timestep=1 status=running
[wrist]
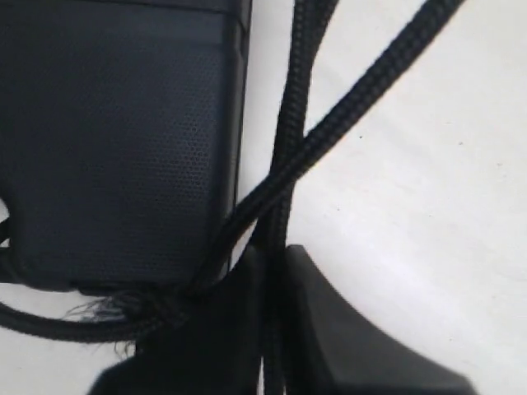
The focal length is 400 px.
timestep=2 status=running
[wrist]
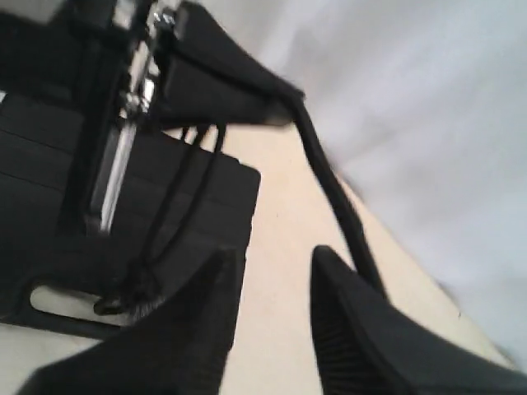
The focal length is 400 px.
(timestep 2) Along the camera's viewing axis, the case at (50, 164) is 38.5 centimetres out.
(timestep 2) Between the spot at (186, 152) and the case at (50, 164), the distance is 13.6 centimetres.
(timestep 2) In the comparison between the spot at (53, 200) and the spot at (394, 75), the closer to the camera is the spot at (53, 200).
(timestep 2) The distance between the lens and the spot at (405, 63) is 46.2 centimetres.
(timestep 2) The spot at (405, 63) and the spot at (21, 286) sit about 43.7 centimetres from each other.
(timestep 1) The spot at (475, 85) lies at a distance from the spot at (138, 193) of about 19.8 centimetres.
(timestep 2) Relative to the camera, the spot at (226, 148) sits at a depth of 56.1 centimetres.
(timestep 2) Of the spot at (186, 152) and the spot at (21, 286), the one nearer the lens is the spot at (21, 286).
